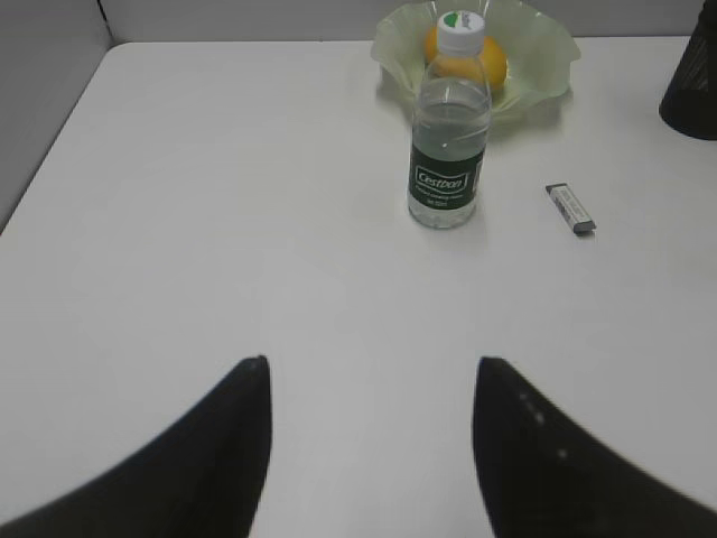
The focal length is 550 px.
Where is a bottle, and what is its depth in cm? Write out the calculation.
Pixel: (452, 111)
Endpoints: (413, 116), (489, 122)
Size in the image = sqrt((489 - 413)^2 + (122 - 116)^2) = 76 px
Real size ≈ 5.6 cm
Distance from the camera = focal length * real size / size in the image = 550 * 5.6 / 76 = 40.5 cm
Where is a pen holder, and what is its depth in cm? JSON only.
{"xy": [688, 109], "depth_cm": 54.6}
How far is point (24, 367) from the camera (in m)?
0.390
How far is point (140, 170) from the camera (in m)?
0.528
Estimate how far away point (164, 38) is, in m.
0.682
